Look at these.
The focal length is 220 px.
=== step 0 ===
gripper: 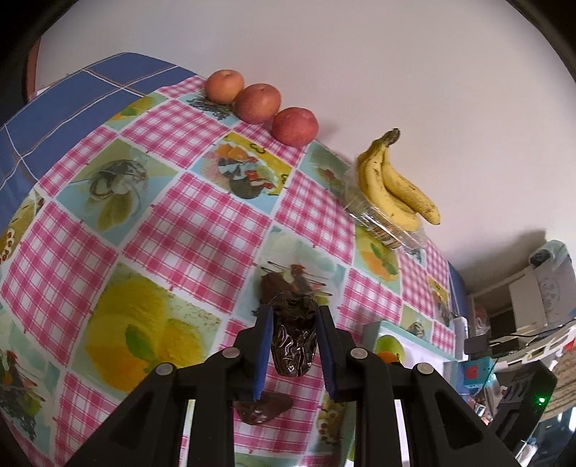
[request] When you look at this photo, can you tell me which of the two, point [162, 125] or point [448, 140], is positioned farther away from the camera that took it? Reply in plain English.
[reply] Of point [162, 125] and point [448, 140], the camera is farther from point [448, 140].
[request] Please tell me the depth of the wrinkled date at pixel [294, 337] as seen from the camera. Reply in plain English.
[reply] The distance from the camera to the wrinkled date at pixel [294, 337] comes out to 12.4 centimeters.
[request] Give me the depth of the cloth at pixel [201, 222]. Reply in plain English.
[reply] The z-distance from the camera to the cloth at pixel [201, 222] is 21.7 centimeters.
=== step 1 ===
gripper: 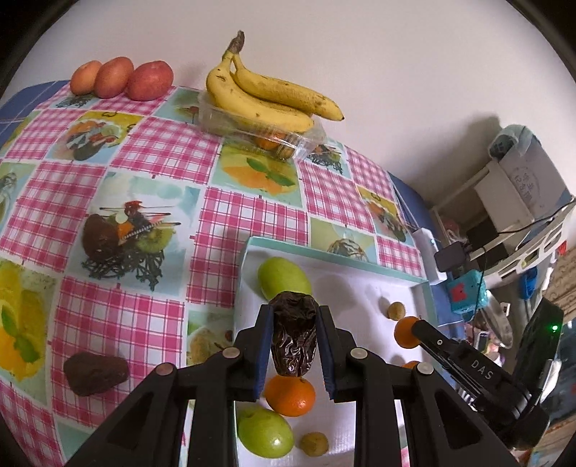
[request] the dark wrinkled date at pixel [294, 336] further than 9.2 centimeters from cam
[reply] yes
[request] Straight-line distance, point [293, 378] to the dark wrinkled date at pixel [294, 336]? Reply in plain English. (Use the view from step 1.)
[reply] The dark wrinkled date at pixel [294, 336] lies at a distance from point [293, 378] of about 5.6 centimeters.
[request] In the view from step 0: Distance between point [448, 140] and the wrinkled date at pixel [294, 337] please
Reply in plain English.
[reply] The 3D distance between point [448, 140] and the wrinkled date at pixel [294, 337] comes to 46.1 centimeters.
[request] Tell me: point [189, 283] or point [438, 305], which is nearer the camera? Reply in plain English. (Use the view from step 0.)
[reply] Of point [189, 283] and point [438, 305], the camera is closer to point [189, 283].
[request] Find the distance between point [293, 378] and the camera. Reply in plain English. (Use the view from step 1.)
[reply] Relative to the camera, point [293, 378] sits at a depth of 14.7 centimeters.
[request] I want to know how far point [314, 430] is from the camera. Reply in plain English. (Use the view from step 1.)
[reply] Point [314, 430] is at a depth of 15.5 centimeters.
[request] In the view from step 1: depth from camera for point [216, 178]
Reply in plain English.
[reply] Along the camera's viewing axis, point [216, 178] is 22.7 centimeters out.
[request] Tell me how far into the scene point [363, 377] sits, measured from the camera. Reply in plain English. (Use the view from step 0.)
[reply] The distance from the camera to point [363, 377] is 6.3 centimeters.
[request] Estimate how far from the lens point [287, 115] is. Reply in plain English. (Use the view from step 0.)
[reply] By my estimate, point [287, 115] is 31.0 centimeters from the camera.
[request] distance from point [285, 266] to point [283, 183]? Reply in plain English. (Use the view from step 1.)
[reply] The 3D distance between point [285, 266] and point [283, 183] comes to 13.8 centimeters.
